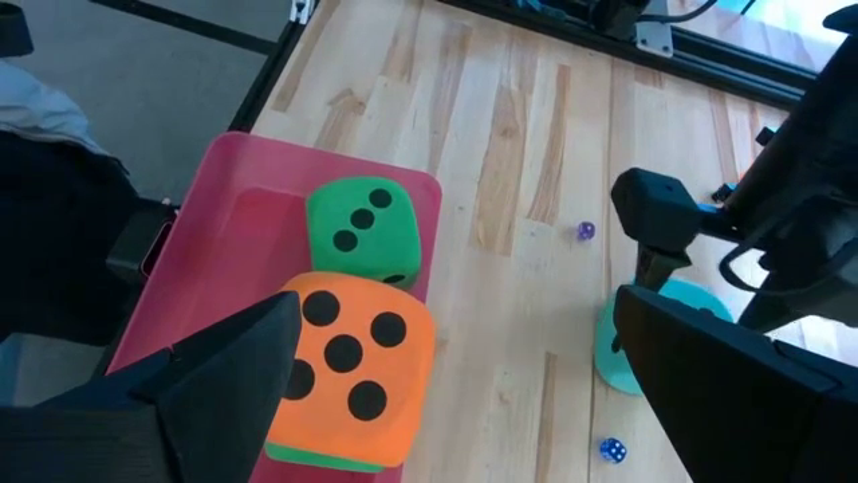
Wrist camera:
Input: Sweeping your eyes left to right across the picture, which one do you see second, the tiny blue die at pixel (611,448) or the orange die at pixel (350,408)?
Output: the tiny blue die
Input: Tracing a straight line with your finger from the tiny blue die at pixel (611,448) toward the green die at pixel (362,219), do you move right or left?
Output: left
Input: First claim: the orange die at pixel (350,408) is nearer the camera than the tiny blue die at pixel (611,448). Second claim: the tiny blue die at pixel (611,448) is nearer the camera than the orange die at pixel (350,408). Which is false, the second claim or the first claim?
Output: the second claim
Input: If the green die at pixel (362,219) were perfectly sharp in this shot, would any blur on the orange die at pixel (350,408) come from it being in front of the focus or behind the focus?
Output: in front of the focus
